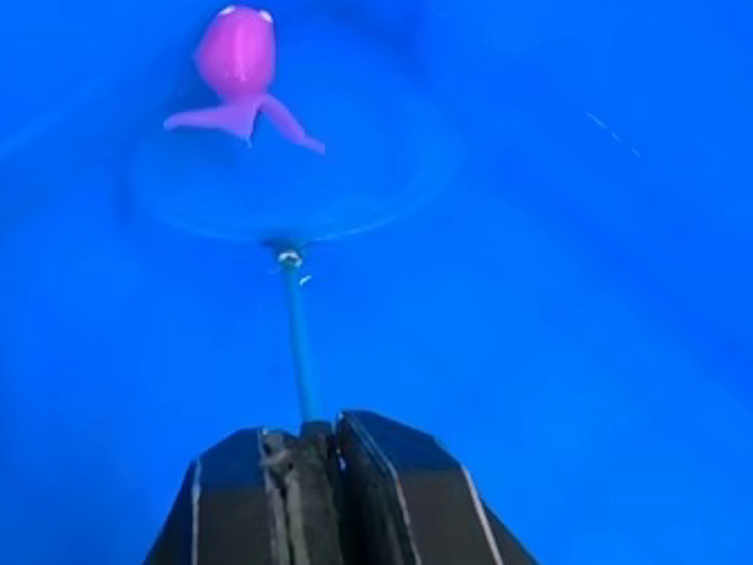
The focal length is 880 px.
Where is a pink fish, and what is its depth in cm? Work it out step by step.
Position in the image: (236, 48)
Edge pixels: (244, 136), (264, 12)
Apparent span = sqrt((264 - 244)^2 + (136 - 12)^2) = 126 px
Physical span ≈ 2.6 cm
Distance from the camera = focal length * physical span / apparent span = 880 * 2.6 / 126 = 18.2 cm
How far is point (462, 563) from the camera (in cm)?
6.5
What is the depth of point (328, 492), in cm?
7.7
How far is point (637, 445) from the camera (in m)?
0.18
